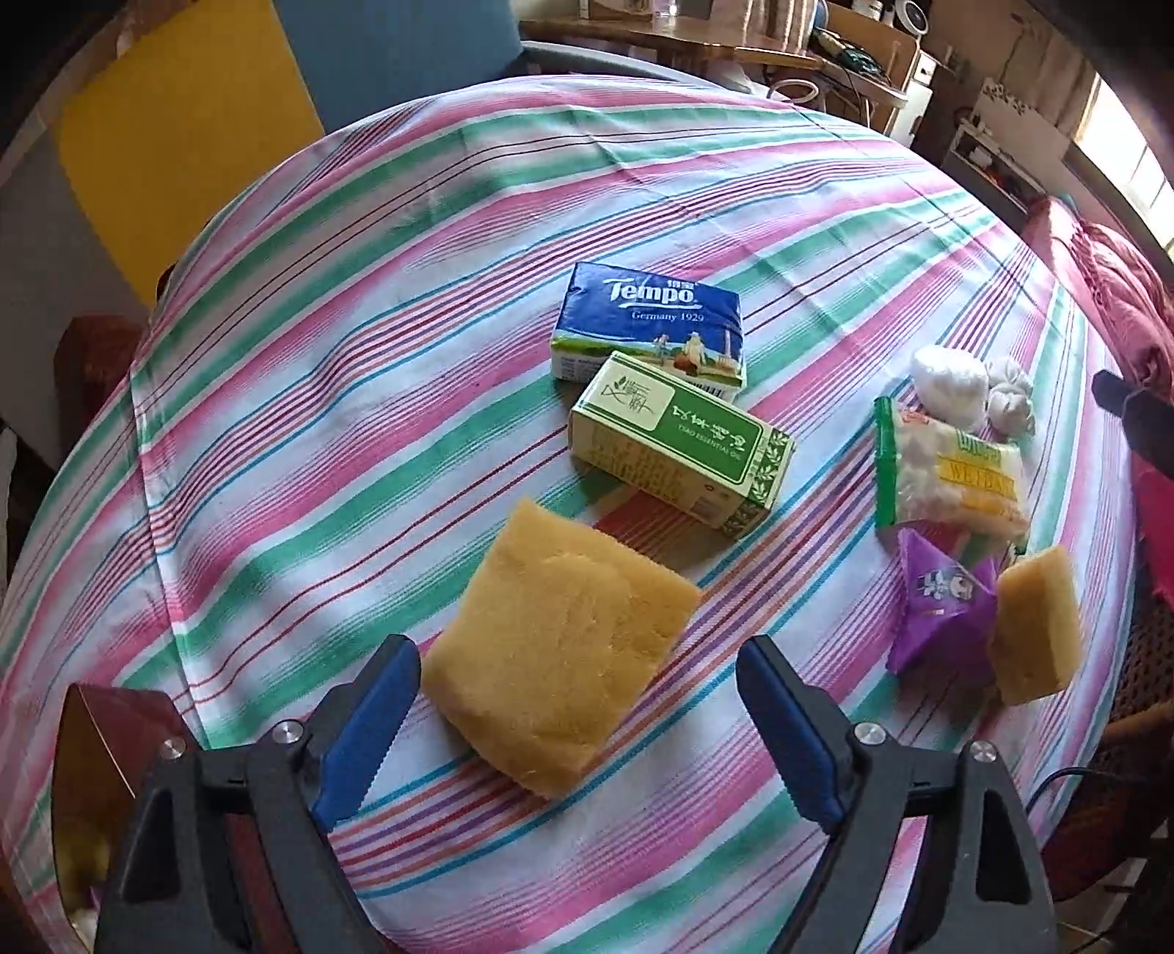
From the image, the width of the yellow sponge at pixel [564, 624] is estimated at 0.053 metres.
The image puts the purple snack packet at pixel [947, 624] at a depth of 0.112 metres.
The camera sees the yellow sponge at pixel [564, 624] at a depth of 0.112 metres.
